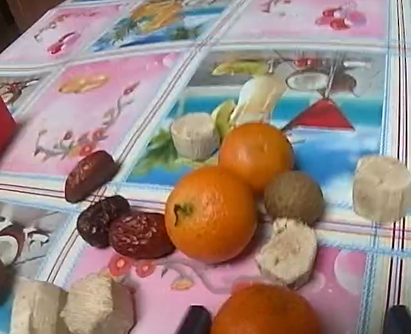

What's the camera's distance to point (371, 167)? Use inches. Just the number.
5.6
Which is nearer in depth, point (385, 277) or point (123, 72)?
point (385, 277)
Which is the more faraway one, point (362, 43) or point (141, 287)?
point (362, 43)
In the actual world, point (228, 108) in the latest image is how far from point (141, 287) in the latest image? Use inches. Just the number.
4.5
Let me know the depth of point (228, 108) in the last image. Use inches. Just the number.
8.6
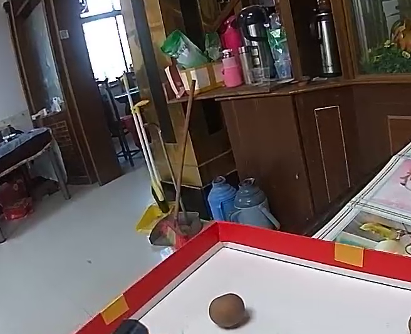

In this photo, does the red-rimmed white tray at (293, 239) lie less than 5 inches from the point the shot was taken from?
No
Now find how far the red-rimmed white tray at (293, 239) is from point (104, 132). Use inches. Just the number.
145.4
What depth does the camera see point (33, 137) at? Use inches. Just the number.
134.7
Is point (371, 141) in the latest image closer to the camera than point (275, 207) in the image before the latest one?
No
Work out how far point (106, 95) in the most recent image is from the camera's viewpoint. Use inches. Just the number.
158.6
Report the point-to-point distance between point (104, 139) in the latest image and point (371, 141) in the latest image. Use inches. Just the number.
114.5
